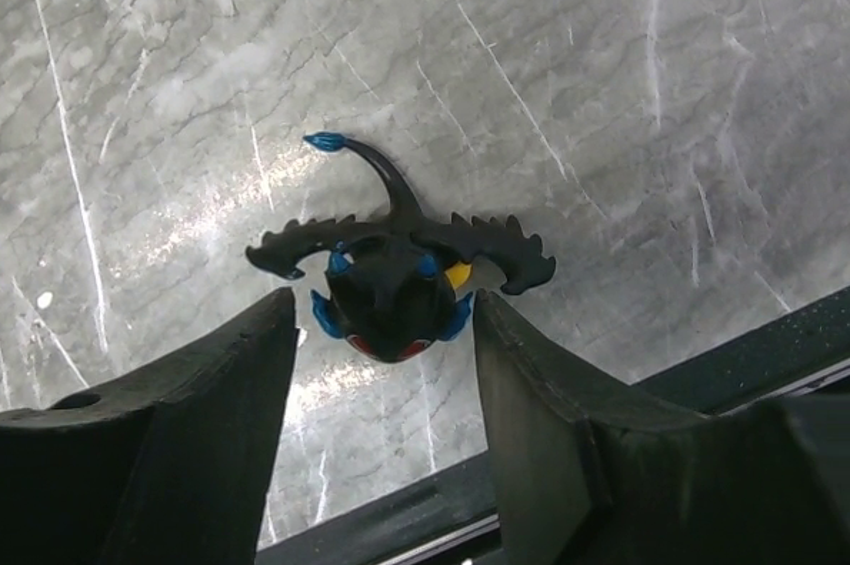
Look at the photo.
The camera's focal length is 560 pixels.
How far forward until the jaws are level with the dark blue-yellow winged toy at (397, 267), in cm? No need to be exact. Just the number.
1
